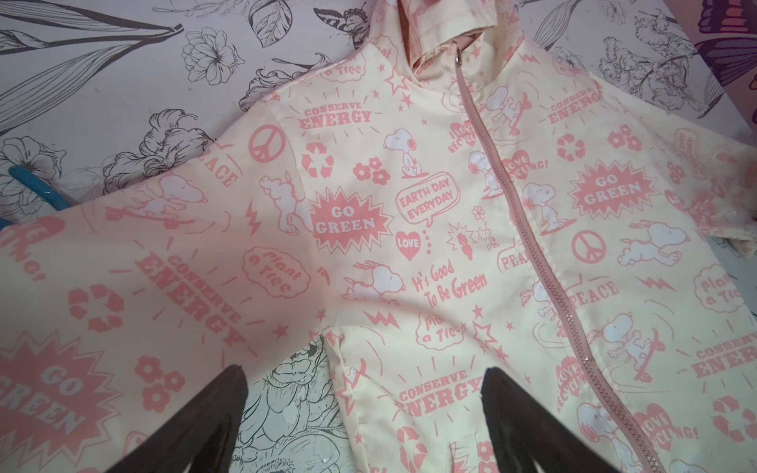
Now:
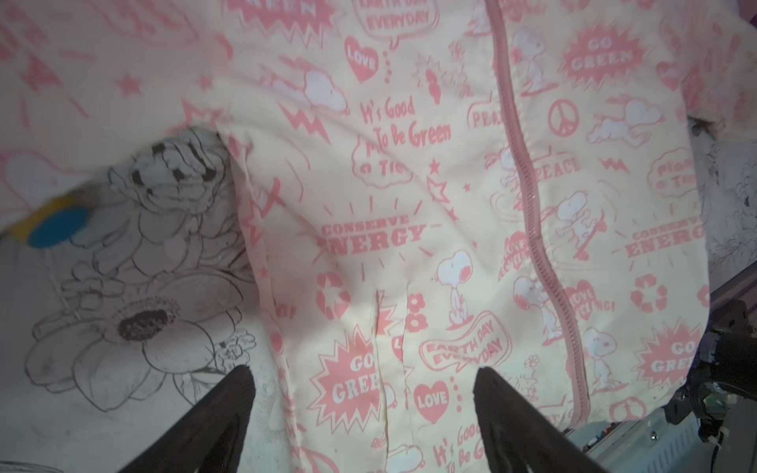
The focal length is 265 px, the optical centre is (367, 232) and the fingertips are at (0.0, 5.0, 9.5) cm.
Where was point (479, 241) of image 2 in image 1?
[531, 374]
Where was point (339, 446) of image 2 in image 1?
out of view
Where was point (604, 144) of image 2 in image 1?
[638, 265]
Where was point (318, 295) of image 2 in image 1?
[401, 452]
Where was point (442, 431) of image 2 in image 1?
out of view
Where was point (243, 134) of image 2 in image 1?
[338, 329]
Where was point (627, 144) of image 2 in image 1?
[661, 264]
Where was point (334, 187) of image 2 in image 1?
[404, 355]
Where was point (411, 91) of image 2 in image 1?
[448, 255]
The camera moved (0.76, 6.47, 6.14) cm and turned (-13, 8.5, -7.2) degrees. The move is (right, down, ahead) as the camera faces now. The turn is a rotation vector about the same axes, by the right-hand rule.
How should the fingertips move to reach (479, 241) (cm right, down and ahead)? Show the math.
Same point in image 1: (531, 374)
Lens distortion: small, but non-square pixels can throw off triangulation
Estimated depth ≈ 19.8 cm
Right of the camera = (x − centre x) × depth ÷ focal length = (479 − 367) × 19.8 ÷ 265 = 8.4 cm
Down from the camera = (y − centre y) × depth ÷ focal length = (241 − 232) × 19.8 ÷ 265 = 0.7 cm
From the fingertips = (right, down, depth) − fingertips = (8.4, 0.7, 19.8) − (0.0, 5.0, 9.5) = (8.4, -4.3, 10.3) cm
Between the fingers? no
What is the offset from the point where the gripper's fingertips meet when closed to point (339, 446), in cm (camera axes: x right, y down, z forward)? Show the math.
Same point in image 1: out of view, so can't triangulate
Estimated depth ≈ 16.5 cm
Right of the camera ≈ -1.7 cm
Down from the camera ≈ 12.5 cm
From the fingertips = (right, down, depth) − fingertips = (-1.7, 12.5, 16.5) − (0.0, 5.0, 9.5) = (-1.7, 7.5, 7.0) cm
Between the fingers? no
